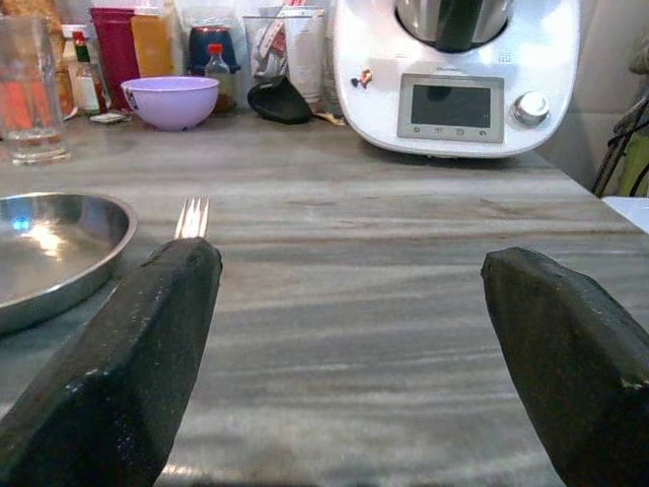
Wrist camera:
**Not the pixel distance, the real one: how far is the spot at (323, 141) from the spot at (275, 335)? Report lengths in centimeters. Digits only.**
38.9

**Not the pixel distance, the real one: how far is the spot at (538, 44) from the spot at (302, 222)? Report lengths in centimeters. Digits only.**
37.3

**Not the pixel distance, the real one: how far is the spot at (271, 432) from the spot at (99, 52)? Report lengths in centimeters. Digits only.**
71.1

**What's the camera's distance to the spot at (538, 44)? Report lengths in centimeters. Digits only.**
48.5

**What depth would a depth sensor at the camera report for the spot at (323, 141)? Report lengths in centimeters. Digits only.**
56.6

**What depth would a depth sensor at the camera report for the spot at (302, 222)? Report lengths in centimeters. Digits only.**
34.6

